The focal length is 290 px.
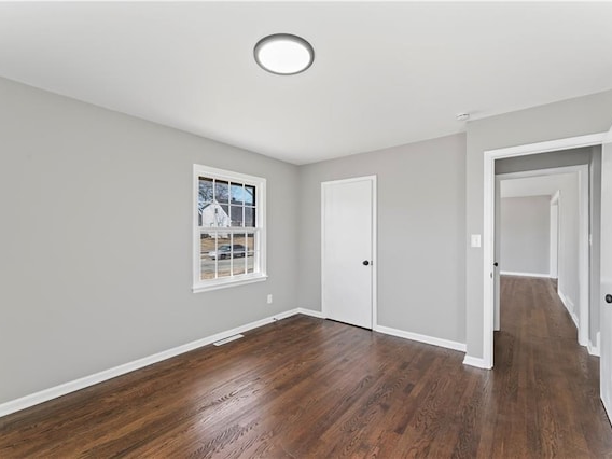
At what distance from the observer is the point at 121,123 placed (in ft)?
9.14

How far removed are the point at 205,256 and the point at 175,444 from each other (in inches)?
82.4

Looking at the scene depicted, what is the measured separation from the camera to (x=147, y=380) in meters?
2.64

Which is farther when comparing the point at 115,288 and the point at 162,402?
the point at 115,288

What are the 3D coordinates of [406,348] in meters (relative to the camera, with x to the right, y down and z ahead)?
(1.18, 1.40, 3.45)

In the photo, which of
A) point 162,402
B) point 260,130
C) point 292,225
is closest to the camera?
point 162,402

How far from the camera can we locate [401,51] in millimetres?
1876

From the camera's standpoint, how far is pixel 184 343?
328 centimetres

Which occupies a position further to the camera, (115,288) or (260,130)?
(260,130)

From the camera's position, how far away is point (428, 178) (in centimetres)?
365

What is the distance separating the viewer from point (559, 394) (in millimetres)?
2452

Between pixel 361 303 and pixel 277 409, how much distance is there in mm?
2266

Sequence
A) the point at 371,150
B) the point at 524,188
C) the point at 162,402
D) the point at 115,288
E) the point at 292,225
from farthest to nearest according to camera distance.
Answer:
the point at 524,188
the point at 292,225
the point at 371,150
the point at 115,288
the point at 162,402

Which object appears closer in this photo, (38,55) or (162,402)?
(38,55)

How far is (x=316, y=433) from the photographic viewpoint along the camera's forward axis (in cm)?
197

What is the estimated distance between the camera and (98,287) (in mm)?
2613

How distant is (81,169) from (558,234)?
366 inches

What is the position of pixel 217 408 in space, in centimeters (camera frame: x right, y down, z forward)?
(-69, 138, 222)

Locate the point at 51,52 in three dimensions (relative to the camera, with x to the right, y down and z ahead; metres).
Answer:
(-1.66, -1.15, 1.85)

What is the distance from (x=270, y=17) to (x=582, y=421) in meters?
3.35

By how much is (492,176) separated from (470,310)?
1.39 m

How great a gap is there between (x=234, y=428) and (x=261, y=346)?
1.45 metres

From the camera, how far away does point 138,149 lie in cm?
292
